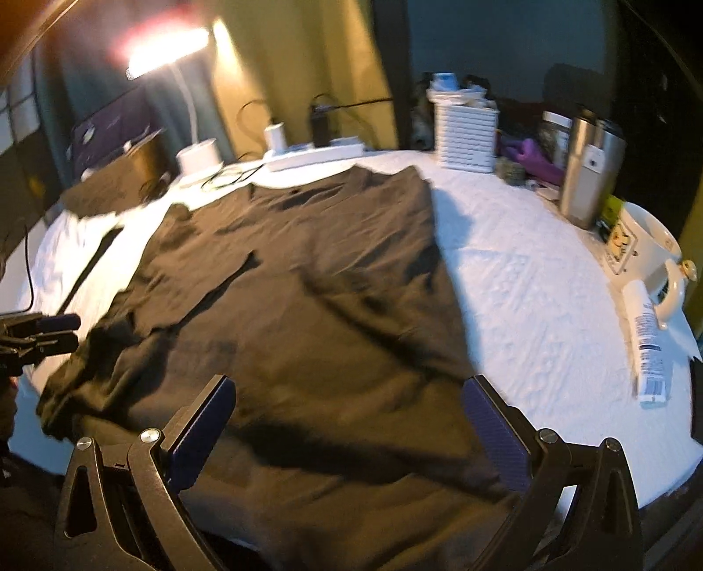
the shirt seen at (316,281) observed depth (meters): 0.235
the spot at pixel (271,147) depth (from camera) (meters): 0.441
straight-line distance the spot at pixel (271,147) to the spot at pixel (562,421) (meters): 0.570
lens-to-spot at pixel (353,175) distance (meters): 0.359
